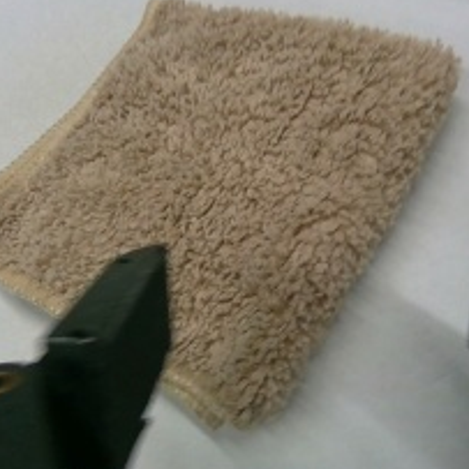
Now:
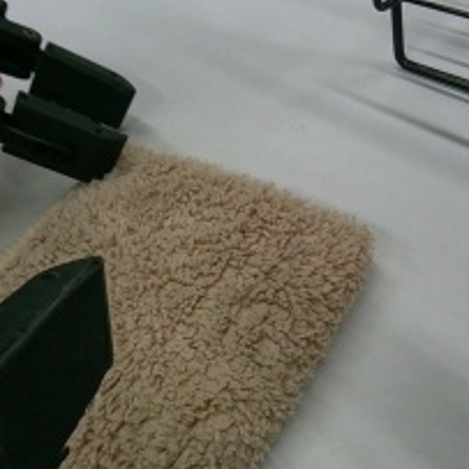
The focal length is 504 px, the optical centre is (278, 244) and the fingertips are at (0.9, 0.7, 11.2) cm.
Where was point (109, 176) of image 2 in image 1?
[170, 30]
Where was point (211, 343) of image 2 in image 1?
[303, 164]
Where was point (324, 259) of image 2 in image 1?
[413, 79]
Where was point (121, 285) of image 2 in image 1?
[200, 127]
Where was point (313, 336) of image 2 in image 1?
[408, 148]
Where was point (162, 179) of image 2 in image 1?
[228, 28]
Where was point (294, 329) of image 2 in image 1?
[389, 142]
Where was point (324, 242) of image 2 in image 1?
[411, 64]
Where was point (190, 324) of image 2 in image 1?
[278, 153]
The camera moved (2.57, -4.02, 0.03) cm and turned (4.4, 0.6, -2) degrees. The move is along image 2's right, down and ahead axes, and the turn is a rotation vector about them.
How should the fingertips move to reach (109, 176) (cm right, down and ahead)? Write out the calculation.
Same point in image 1: (170, 30)
Lens distortion: small
Without the rotation = (170, 30) rotated by (-4.4, -0.6, 2) degrees = (174, 70)
Disparity in y = 70 - 176 = -106 px
Pixels from centre = 70 - 244 = -174 px
Depth = (focal length × move down - pixels from centre × move ahead) / disparity = (504 × (-4.02) - (-174) × 0.03) / (-106) = (-2026.08 - (-5.22)) / (-106) = -2020.86 / (-106) = 19.1 cm
Right of the camera = (x - centre x) × depth / focal length = (109 - 278) × 19.1 / 504 = -6.4 cm
Down from the camera = (y - centre y) × depth / focal length = (176 - 244) × 19.1 / 504 = -2.6 cm
Offset = (right, down, depth) - fingertips = (-6.4, -2.6, 19.1) - (0.9, 0.7, 11.2) = (-7.3, -3.3, 7.9) cm
Between the fingers? no
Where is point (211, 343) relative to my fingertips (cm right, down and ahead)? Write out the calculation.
Same point in image 1: (303, 164)
Lens distortion: small
Without the rotation = (303, 164) rotated by (-4.4, -0.6, 2) degrees = (300, 204)
Disparity in y = 204 - 343 = -139 px
Pixels from centre = 204 - 244 = -40 px
Depth = (focal length × move down - pixels from centre × move ahead) / disparity = (504 × (-4.02) - (-40) × 0.03) / (-139) = (-2026.08 - (-1.2)) / (-139) = -2024.88 / (-139) = 14.6 cm
Right of the camera = (x - centre x) × depth / focal length = (211 - 278) × 14.6 / 504 = -1.9 cm
Down from the camera = (y - centre y) × depth / focal length = (343 - 244) × 14.6 / 504 = 2.9 cm
Offset = (right, down, depth) - fingertips = (-1.9, 2.9, 14.6) - (0.9, 0.7, 11.2) = (-2.8, 2.2, 3.4) cm
Between the fingers? no
